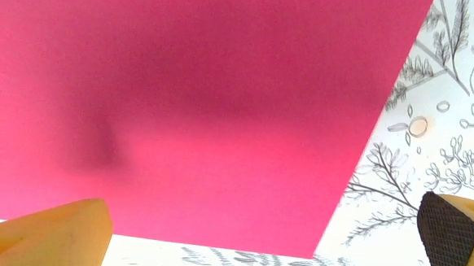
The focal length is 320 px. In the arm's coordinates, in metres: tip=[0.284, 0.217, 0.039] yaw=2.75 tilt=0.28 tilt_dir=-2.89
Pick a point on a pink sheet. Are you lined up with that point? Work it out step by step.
Pink sheet: at (204, 54)
Going straight down, the gripper lands at: (248, 164)
Gap right in the image ≈ -0.014 m
Gap up in the image ≈ 0.044 m
Image right, in the arm's axes = (cos(yaw), sin(yaw)) = (cos(2.75), sin(2.75)) = (-0.924, 0.382)
Image up, in the arm's axes = (-sin(yaw), cos(yaw)) = (-0.382, -0.924)
Move = gap right * image right + gap up * image up = -0.014 * (-0.924, 0.382) + 0.044 * (-0.382, -0.924) = (-0.004, -0.046) m
Goal = tip + move = (0.284, 0.217) + (-0.004, -0.046) = (0.280, 0.171) m
Distance to move = sqrt((-0.004)^2 + (-0.046)^2) = 0.046 m
Lined up (within 0.02 m)? 0.046 >= 0.02, so no
